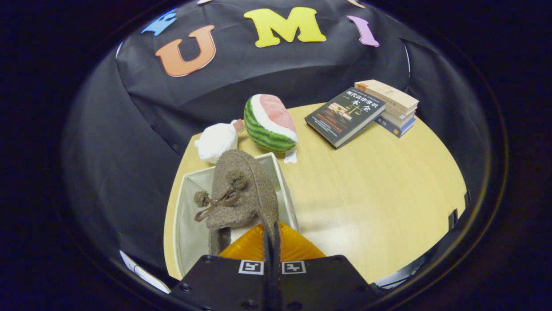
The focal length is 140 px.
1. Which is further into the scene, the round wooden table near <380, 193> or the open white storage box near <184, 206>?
the round wooden table
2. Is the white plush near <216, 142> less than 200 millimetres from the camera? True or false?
false
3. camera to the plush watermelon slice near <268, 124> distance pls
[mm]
approx. 372 millimetres
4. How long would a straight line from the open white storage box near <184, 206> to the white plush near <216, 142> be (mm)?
approx. 243 millimetres
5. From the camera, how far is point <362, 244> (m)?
approx. 0.20 metres
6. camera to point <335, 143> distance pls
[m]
approx. 0.39 metres
